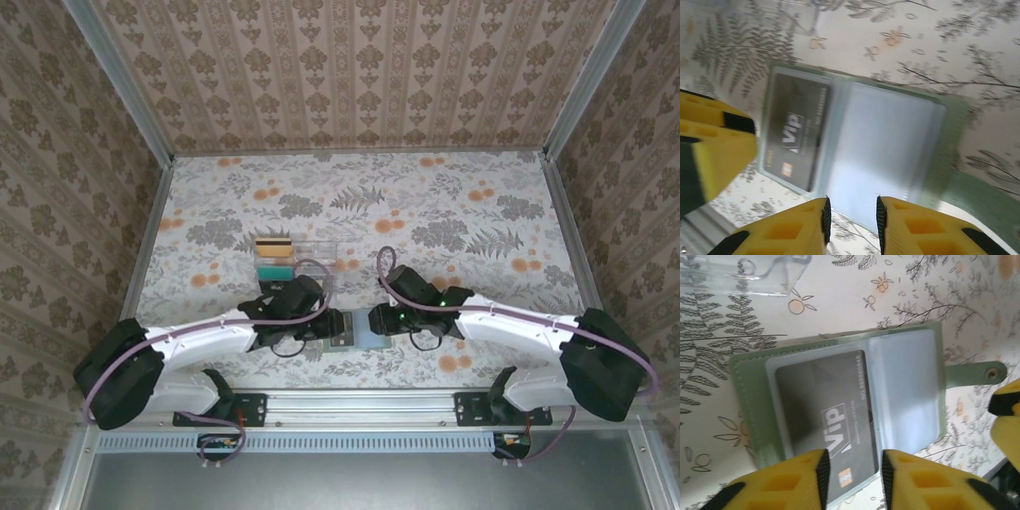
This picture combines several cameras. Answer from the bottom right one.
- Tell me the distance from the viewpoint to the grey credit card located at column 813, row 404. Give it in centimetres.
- Around 11.0 centimetres.
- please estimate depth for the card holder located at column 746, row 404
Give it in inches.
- Around 4.0 inches.
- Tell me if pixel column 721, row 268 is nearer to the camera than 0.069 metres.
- Nope.
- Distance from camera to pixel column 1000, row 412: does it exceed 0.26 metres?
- Nope.
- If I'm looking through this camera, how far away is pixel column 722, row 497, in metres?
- Around 0.057 metres.
